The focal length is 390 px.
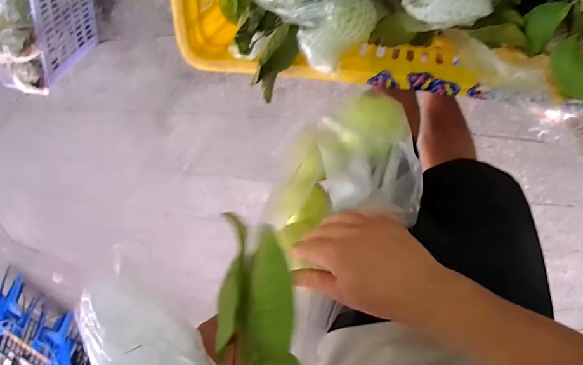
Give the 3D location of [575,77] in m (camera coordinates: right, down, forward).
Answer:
(0.302, -0.120, 0.334)

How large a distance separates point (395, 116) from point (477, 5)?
0.542 feet

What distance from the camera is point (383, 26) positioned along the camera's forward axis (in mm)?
448

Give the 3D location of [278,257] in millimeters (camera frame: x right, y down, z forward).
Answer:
(-8, 38, 202)

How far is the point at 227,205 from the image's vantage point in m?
1.60

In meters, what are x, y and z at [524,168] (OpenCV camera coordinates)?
(0.769, -0.046, 1.138)

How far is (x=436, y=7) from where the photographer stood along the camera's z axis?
38.5 cm

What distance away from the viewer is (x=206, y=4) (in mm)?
498

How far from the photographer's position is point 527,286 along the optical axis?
18.00 inches

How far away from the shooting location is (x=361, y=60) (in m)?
0.47

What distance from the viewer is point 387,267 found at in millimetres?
336

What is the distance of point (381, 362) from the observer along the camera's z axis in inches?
16.13

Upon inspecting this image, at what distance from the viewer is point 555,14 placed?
369 mm

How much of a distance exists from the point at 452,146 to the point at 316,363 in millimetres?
492
